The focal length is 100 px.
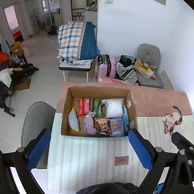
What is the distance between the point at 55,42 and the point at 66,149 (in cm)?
315.1

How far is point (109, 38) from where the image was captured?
1.100 meters

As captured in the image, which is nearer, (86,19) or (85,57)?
(85,57)

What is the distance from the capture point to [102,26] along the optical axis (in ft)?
3.163

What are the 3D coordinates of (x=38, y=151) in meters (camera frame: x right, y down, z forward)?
(-0.057, 0.053, 0.070)

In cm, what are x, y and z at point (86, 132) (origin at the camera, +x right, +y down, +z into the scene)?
(-4.9, 18.2, 46.2)

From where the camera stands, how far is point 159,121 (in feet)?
1.793

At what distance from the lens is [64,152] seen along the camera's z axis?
16.49 inches

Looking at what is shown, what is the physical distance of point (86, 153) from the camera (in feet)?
1.399

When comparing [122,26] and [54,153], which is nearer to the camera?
[54,153]

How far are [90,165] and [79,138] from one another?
0.508 ft

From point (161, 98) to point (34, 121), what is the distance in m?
0.877

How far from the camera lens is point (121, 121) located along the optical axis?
48.5 centimetres

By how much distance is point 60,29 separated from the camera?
3.473ft

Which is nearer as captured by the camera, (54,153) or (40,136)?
(40,136)

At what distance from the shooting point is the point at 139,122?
536 millimetres

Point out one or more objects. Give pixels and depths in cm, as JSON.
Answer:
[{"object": "blue packet", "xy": [126, 118], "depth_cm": 51.0}, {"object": "striped table mat", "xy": [88, 157], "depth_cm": 41.6}]

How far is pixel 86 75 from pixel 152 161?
175.0cm
